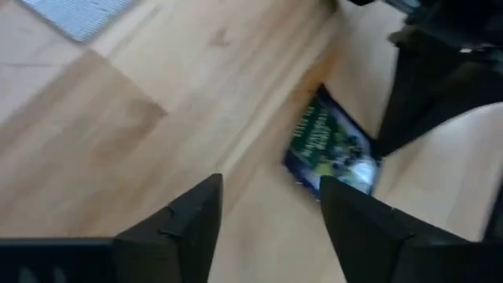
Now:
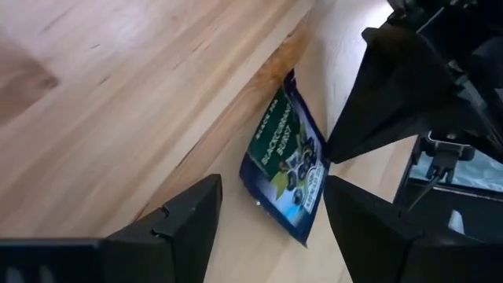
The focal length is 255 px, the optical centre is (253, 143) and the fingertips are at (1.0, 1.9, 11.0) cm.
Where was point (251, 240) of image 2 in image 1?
[294, 216]
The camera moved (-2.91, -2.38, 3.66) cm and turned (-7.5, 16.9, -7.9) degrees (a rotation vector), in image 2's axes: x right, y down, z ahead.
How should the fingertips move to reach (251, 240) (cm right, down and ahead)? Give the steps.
Same point in image 1: (294, 216)
Lens distortion: small
Without the rotation = (294, 216) rotated by (7.5, -16.9, 7.9) degrees = (210, 181)
Disparity in y = 181 - 240 = -59 px
Pixels from centre = 181 - 143 = 38 px
Depth = (focal length · move down - pixels from centre · move ahead) / disparity = (255 · (-2.38) - 38 · 3.66) / (-59) = (-606.9 - 139.08) / (-59) = -745.98 / (-59) = 12.6 cm
Right of the camera = (x - centre x) · depth / focal length = (251 - 253) · 12.6 / 255 = -0.1 cm
Down from the camera = (y - centre y) · depth / focal length = (240 - 143) · 12.6 / 255 = 4.8 cm
From the fingertips = (right, down, depth) - fingertips = (-0.1, 4.8, 12.6) - (1.0, 1.9, 11.0) = (-1.1, 2.9, 1.6) cm
Is that point where the fingertips would close? no
